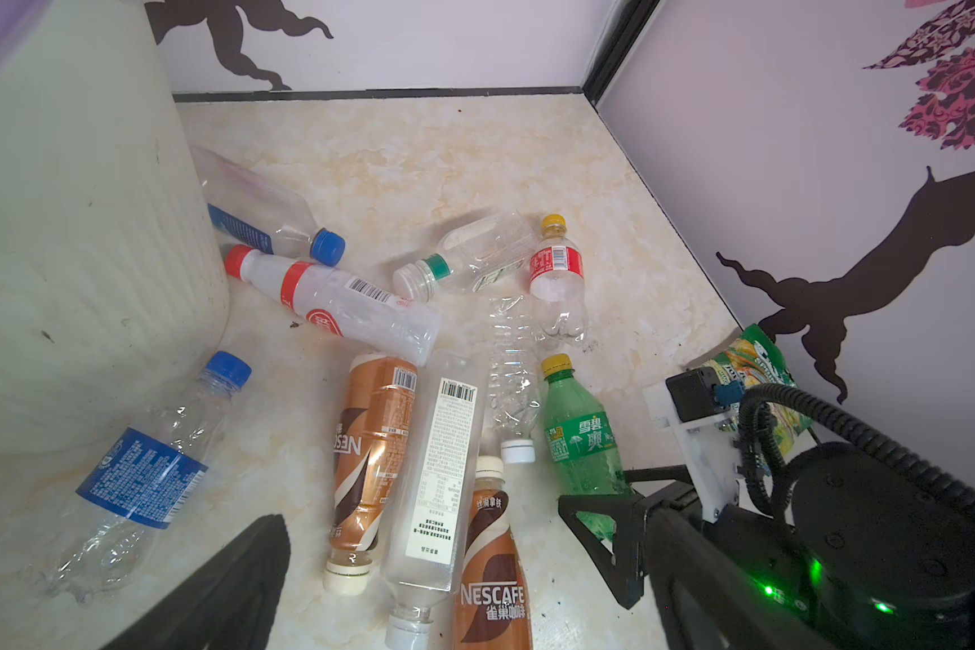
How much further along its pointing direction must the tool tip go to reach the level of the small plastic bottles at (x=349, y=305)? 24.0cm
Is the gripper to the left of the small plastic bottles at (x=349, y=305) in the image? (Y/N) N
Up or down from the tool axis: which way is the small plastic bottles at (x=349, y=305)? down
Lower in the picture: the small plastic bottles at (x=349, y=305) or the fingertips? the fingertips
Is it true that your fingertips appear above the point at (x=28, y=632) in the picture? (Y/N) Y
